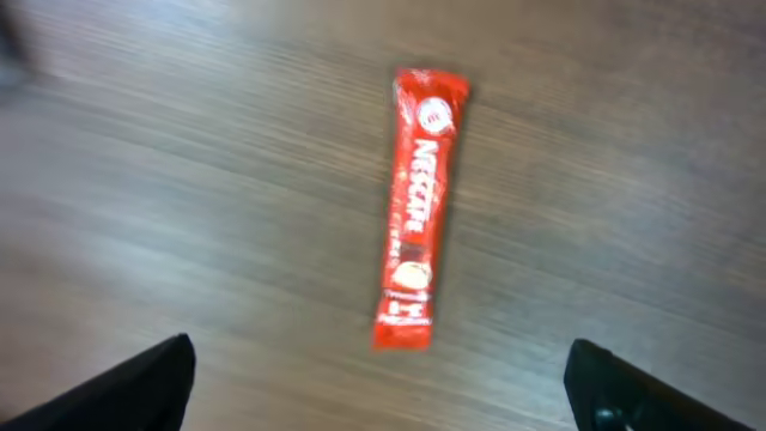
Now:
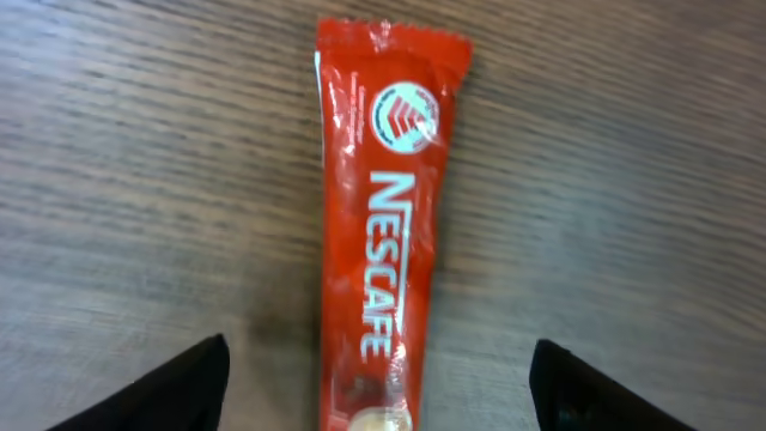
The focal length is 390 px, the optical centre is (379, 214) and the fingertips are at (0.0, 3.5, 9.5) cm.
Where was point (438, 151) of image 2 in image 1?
[451, 131]
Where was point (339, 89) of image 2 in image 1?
[405, 100]
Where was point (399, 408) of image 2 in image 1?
[425, 265]
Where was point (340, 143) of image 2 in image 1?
[403, 125]
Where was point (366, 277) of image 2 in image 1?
[410, 190]
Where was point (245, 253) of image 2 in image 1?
[339, 170]
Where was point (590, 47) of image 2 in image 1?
[541, 80]
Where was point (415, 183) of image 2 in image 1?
[438, 146]
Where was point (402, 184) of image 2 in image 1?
[431, 146]
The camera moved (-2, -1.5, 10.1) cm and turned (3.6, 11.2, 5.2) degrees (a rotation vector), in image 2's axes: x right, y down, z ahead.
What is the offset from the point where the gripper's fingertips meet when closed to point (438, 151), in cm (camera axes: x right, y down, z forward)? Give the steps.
In image 1: (451, 131)
Lens distortion: small
With the camera's turn undone = (451, 131) rotated by (-3.6, -11.2, -5.2) degrees = (367, 155)
Parallax in x = 367 - 438 = -71 px
Pixels from centre = 367 - 379 = -12 px
Depth = (focal length * move right - pixels from centre * move ahead) / parallax = (390 * (-2) - (-12) * 10.1) / (-71) = (-780 - (-121.2)) / (-71) = -658.8 / (-71) = 9.3 cm
Right of the camera = (x - centre x) * depth / focal length = (438 - 379) * 9.3 / 390 = 1.4 cm
Down from the camera = (y - centre y) * depth / focal length = (151 - 214) * 9.3 / 390 = -1.5 cm
Offset = (right, down, depth) - fingertips = (1.4, -1.5, 9.3) - (0.0, 3.5, 9.5) = (1.4, -5.0, -0.2) cm
If I closed now, would that point be between the fingertips? no
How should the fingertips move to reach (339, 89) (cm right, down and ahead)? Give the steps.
In image 1: (405, 100)
Lens distortion: small
With the camera's turn undone = (405, 100) rotated by (-3.6, -11.2, -5.2) degrees = (319, 127)
Parallax in y = 127 - 89 = 38 px
Pixels from centre = 127 - 214 = -87 px
Depth = (focal length * move down - pixels from centre * move ahead) / parallax = (390 * (-1.5) - (-87) * 10.1) / 38 = (-585 - (-878.7)) / 38 = 293.7 / 38 = 7.7 cm
Right of the camera = (x - centre x) * depth / focal length = (339 - 379) * 7.7 / 390 = -0.8 cm
Down from the camera = (y - centre y) * depth / focal length = (89 - 214) * 7.7 / 390 = -2.5 cm
Offset = (right, down, depth) - fingertips = (-0.8, -2.5, 7.7) - (0.0, 3.5, 9.5) = (-0.8, -6.0, -1.8) cm
If I closed now, would that point be between the fingertips? no
